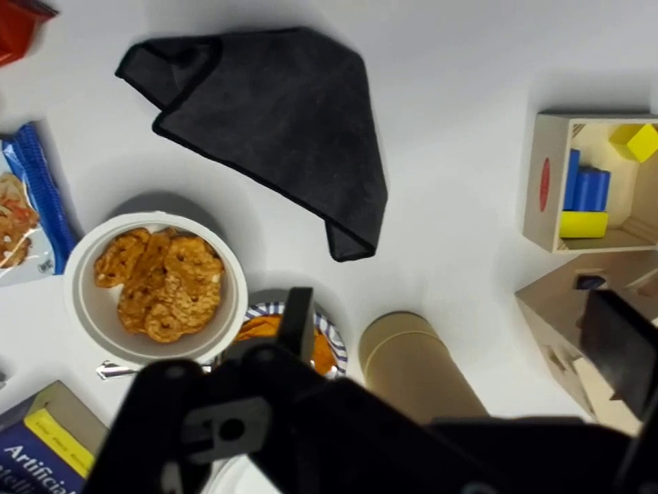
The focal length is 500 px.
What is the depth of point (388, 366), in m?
0.48
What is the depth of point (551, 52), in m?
0.50
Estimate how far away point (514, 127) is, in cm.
51.3
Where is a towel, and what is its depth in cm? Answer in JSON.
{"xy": [278, 123], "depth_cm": 45.2}
